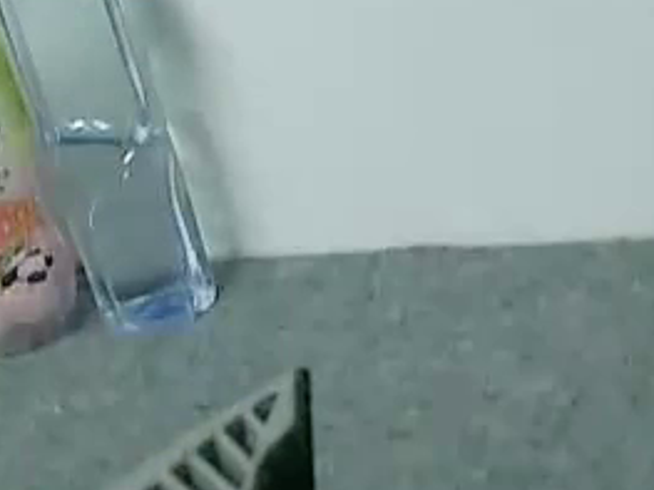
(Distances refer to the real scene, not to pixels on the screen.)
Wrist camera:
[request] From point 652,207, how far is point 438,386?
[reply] Just about 16.1 centimeters.
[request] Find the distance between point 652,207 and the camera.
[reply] The depth is 58.0 centimeters.
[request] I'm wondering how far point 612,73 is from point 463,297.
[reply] Straight line: 13.5 centimeters.
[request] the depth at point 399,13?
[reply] Point 399,13 sits about 54.3 centimeters away.
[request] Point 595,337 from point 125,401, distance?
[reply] 22.6 centimeters or so.
